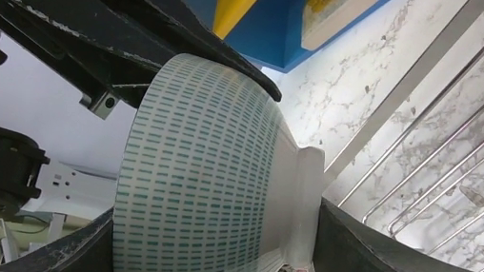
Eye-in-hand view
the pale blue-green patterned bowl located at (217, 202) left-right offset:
left by 0.2 centimeters
